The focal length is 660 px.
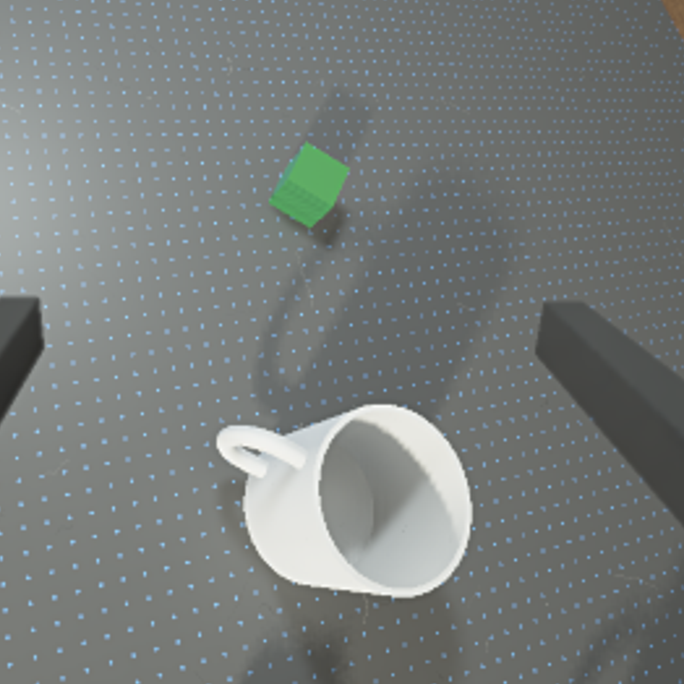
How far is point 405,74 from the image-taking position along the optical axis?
55.7 centimetres

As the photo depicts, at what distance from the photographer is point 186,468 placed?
15.11 inches

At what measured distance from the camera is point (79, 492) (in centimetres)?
35.3

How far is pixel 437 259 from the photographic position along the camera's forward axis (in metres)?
0.51

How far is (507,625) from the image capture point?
456 millimetres

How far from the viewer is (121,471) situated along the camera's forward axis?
0.37 metres

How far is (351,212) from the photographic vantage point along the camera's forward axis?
0.49m

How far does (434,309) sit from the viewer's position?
49.9 cm
